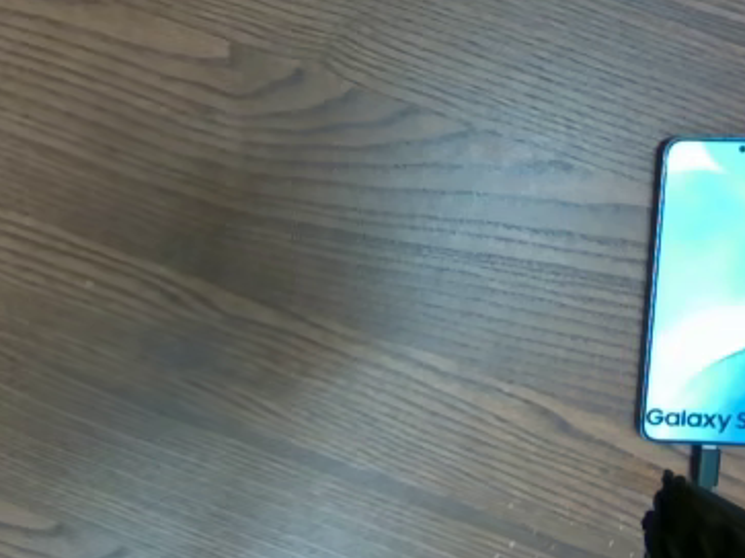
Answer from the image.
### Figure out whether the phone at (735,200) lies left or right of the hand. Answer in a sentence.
From the hand's current position, the phone at (735,200) is to the right.

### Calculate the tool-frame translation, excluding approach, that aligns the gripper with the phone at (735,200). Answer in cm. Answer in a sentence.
To center the phone at (735,200) on the tool axis, the gripper moves 22.1 cm to the right and 3.6 cm down.

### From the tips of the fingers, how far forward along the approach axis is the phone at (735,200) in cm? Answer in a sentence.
Along the tool axis, the phone at (735,200) sits beyond the tool tip by 24.5 cm.

